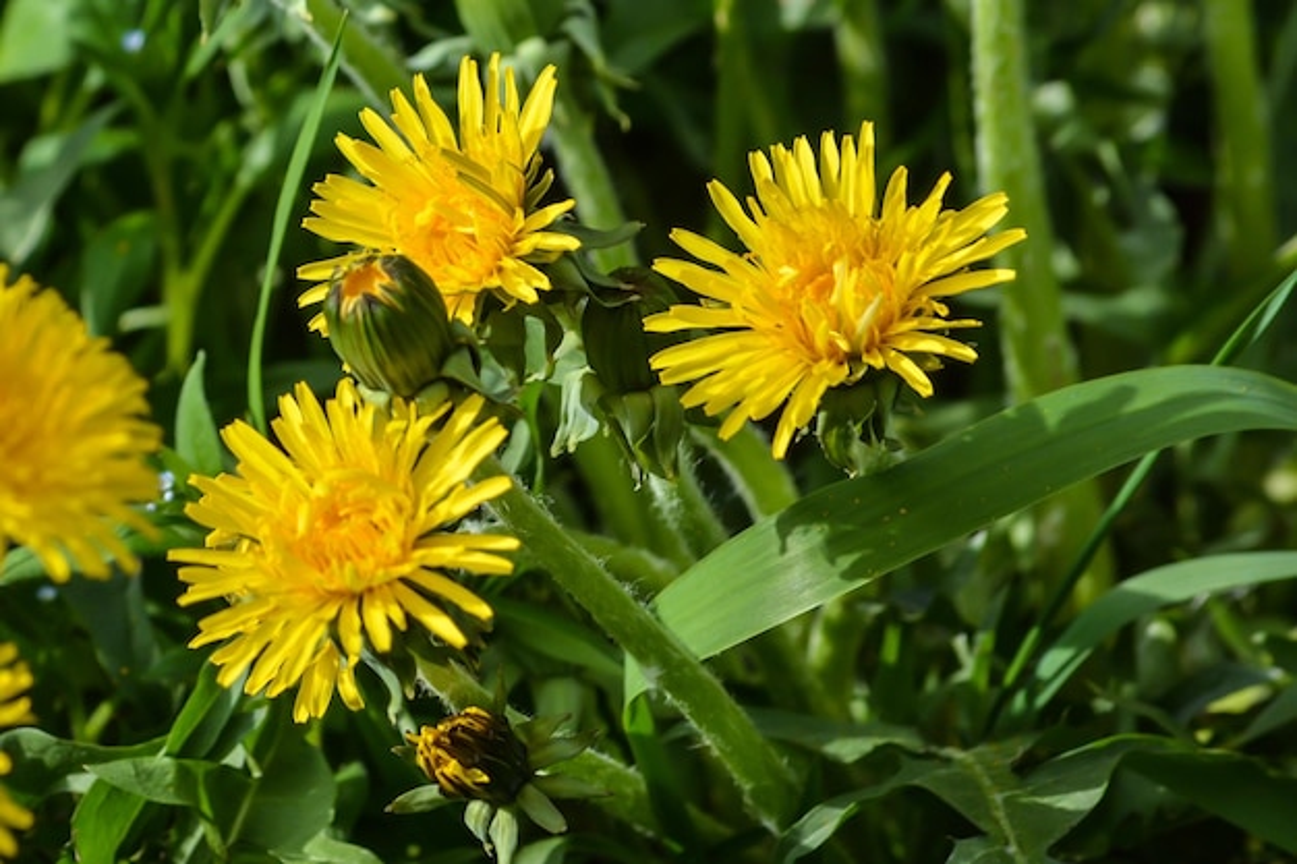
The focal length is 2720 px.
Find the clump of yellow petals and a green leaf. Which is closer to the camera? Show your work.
Clump of yellow petals: at (823, 284), depth ≈ 26.6 cm
Green leaf: at (291, 199), depth ≈ 30.5 cm
Comparison: 26.6 < 30.5
Closer to the camera: clump of yellow petals
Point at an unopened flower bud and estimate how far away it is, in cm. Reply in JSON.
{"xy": [388, 324], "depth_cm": 25.3}
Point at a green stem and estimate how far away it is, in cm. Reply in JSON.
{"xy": [655, 655], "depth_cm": 28.0}
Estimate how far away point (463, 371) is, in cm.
25.9
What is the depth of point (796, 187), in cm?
27.5
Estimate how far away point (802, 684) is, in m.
0.324
